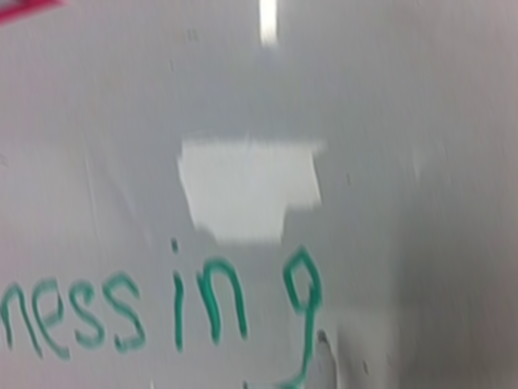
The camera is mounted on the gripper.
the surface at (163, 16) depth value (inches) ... 6.6
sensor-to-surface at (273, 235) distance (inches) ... 6.8
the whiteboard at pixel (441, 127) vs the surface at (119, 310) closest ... whiteboard at pixel (441, 127)
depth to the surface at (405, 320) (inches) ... 6.6
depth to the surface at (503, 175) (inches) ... 6.0
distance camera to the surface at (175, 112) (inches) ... 6.8
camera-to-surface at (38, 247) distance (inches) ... 7.5
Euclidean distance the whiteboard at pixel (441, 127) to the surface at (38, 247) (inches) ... 6.3
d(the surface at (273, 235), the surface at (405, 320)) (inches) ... 2.2
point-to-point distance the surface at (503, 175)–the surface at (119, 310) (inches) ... 5.9
